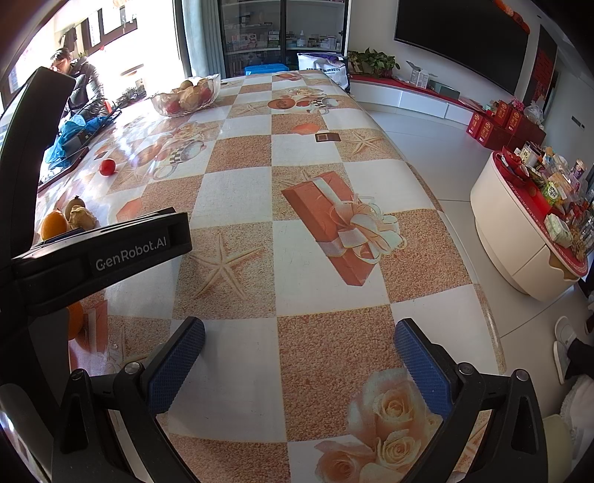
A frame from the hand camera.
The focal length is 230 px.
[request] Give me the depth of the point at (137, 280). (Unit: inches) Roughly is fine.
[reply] 5
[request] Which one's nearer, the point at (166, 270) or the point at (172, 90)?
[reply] point at (166, 270)
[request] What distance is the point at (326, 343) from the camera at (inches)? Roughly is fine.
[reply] 4
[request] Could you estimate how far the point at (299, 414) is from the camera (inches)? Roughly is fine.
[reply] 3
